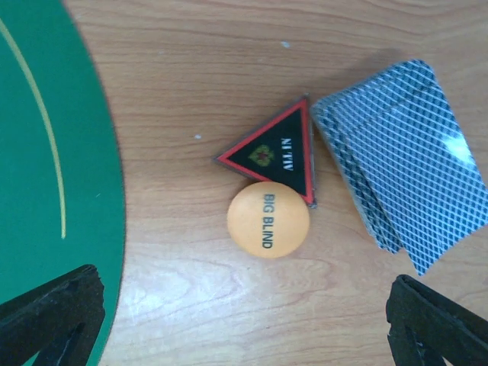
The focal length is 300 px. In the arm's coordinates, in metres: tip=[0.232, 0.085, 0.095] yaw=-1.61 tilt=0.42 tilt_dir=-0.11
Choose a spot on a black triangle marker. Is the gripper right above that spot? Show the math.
Black triangle marker: pixel (273, 152)
Spot straight below the gripper: (244, 228)
Error right in the picture: about 0.017 m
Error up in the picture: about 0.045 m
Picture right, in the arm's axes = (cos(yaw), sin(yaw)) = (cos(-1.61), sin(-1.61)) = (-0.039, -0.999)
Picture up, in the arm's axes = (-sin(yaw), cos(yaw)) = (0.999, -0.039)
Move = error right * picture right + error up * picture up = 0.017 * (-0.039, -0.999) + 0.045 * (0.999, -0.039) = (0.044, -0.019) m
New position = tip + move = (0.232, 0.085) + (0.044, -0.019) = (0.276, 0.066) m
Length of the move = sqrt(0.044^2 + (-0.019)^2) = 0.048 m
Lined up (within 0.02 m)? 0.048 >= 0.02, so no
